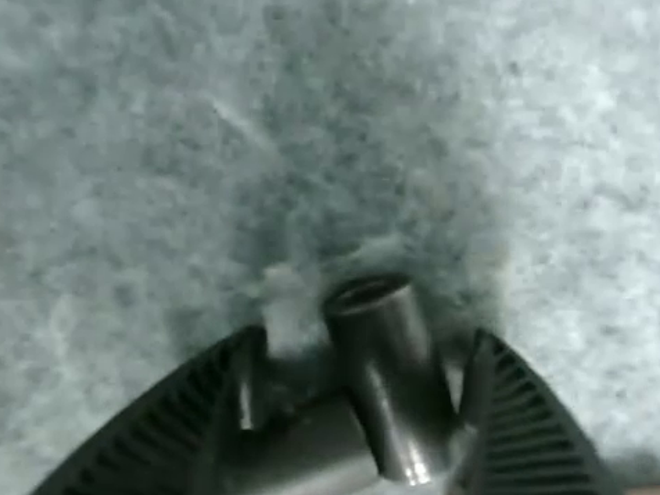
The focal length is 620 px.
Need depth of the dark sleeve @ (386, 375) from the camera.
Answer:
4.2 inches
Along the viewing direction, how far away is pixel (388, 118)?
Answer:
4.7 inches
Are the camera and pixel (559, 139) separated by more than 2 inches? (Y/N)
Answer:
Y
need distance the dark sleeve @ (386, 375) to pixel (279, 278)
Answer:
1.1 inches
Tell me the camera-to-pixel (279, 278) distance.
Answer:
4.7 inches
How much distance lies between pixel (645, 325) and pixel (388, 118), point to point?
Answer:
2.8 inches
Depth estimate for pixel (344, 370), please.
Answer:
4.4 inches
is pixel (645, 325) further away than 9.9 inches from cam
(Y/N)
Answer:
N
